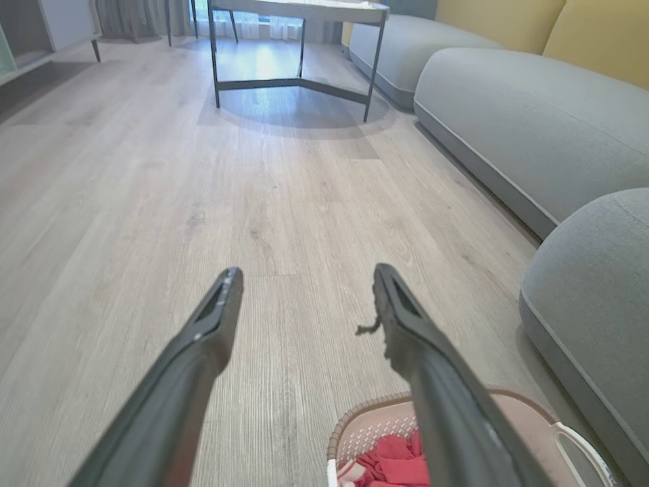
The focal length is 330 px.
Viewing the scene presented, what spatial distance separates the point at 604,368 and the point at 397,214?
2.044ft

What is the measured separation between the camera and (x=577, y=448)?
38.0cm

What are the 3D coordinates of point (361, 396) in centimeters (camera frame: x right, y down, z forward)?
(6.2, 25.9, 56.8)

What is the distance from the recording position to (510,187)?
3.228 ft

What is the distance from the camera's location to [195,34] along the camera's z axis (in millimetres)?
3065

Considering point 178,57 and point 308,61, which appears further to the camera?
point 308,61

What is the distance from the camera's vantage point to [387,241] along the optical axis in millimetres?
896

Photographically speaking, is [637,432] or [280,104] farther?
[280,104]

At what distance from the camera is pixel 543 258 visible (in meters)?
0.581

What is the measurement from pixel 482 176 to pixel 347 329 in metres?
0.777

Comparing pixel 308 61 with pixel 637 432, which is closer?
pixel 637 432

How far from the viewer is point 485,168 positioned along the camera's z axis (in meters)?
1.094

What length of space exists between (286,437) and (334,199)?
0.695m

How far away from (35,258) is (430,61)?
1.606 meters

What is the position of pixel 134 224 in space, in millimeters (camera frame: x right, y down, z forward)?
(-513, -53, 865)

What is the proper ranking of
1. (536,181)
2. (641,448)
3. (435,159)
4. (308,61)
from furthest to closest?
1. (308,61)
2. (435,159)
3. (536,181)
4. (641,448)

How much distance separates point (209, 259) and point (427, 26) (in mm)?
1927

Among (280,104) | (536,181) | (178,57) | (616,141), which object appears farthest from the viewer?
(178,57)

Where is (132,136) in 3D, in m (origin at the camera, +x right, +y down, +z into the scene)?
(-0.766, -0.425, 1.263)

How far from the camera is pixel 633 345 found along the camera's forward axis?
0.432 meters

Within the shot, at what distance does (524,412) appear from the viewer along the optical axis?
43.1cm

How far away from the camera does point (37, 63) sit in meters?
1.374

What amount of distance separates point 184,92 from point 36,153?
84.6 cm
